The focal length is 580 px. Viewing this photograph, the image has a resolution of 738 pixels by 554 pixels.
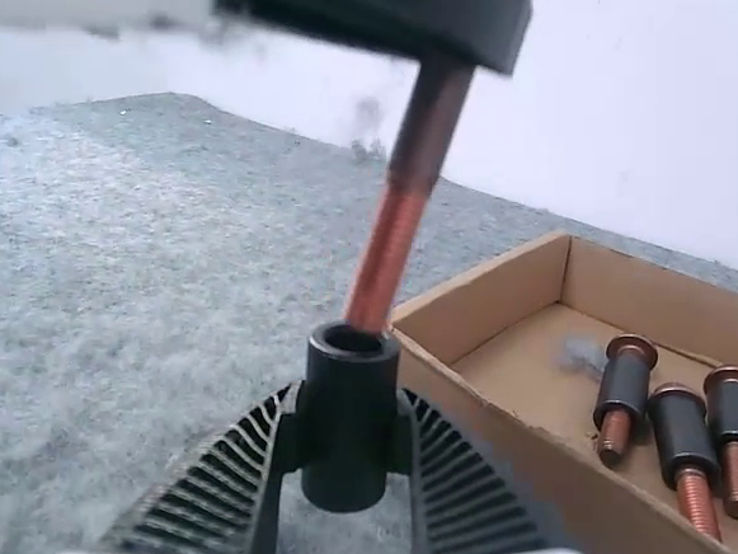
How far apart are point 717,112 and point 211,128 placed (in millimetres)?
432

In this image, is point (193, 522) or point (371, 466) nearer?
point (193, 522)

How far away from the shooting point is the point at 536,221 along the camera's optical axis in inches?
17.19

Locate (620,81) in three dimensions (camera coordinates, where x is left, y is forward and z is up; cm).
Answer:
(-17.3, 39.7, 13.4)

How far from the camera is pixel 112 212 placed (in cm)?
38.4

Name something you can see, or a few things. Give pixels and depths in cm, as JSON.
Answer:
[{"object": "short black cylindrical sleeve", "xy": [347, 380], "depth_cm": 11.1}]

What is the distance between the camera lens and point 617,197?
0.423m

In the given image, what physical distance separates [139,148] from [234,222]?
18.3cm

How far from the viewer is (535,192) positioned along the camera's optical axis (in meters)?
0.458

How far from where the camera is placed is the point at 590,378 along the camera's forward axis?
0.265m

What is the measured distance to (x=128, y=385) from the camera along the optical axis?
0.792 feet

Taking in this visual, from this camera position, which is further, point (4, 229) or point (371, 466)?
point (4, 229)

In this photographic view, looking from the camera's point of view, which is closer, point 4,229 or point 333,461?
point 333,461

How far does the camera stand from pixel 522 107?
0.442 meters

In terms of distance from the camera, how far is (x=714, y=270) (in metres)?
0.389

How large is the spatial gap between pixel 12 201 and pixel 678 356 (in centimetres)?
41.4

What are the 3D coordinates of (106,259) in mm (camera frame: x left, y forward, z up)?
(151, 329, 10)

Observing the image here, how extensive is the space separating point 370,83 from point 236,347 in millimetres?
330
